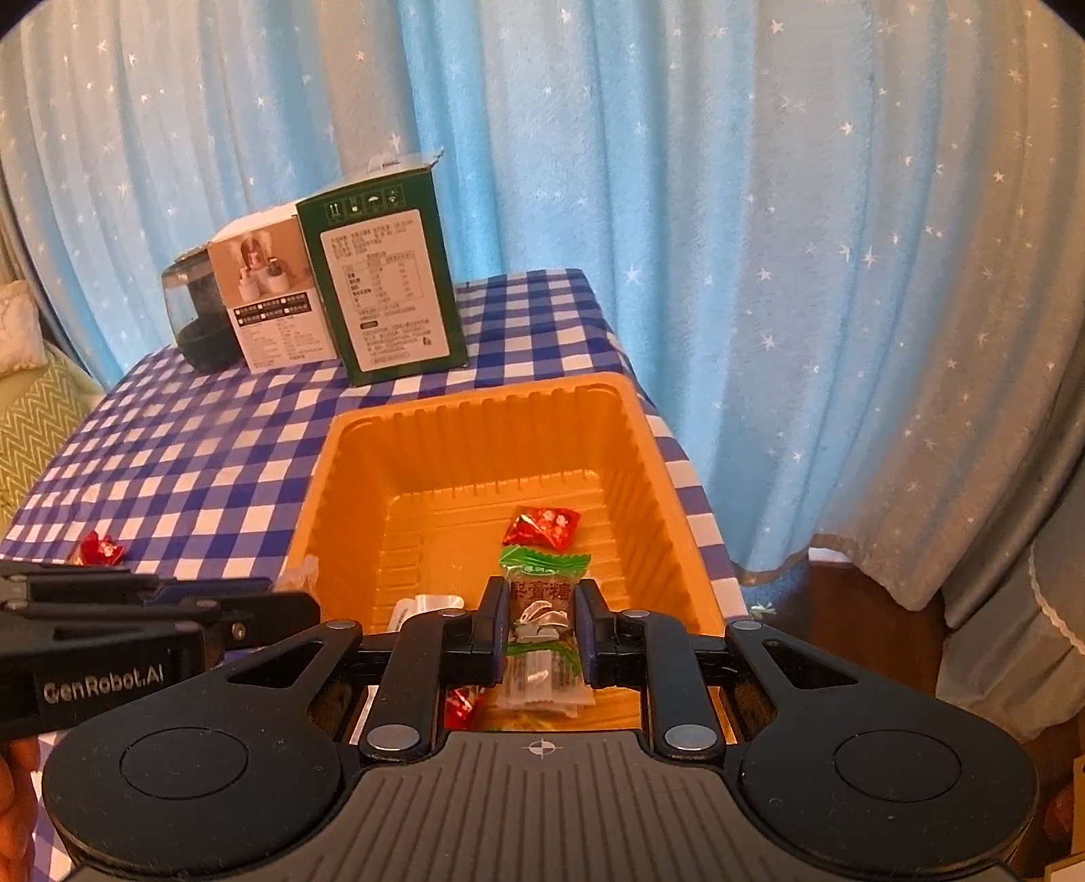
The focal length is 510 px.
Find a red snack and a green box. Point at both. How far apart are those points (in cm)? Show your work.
Red snack: at (548, 528), depth ≈ 31.5 cm
Green box: at (374, 240), depth ≈ 40.4 cm
Offset across the image ≈ 28.4 cm
Depth offset = 40.4 − 31.5 = 8.9 cm
Total distance = √(offset across the image² + depth offset²) = √(28.4² + 8.9²) = 29.8 cm
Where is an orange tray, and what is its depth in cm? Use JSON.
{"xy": [416, 491], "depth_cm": 37.5}
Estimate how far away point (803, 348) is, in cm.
69.7
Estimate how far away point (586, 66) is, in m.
0.492
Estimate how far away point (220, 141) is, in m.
0.626
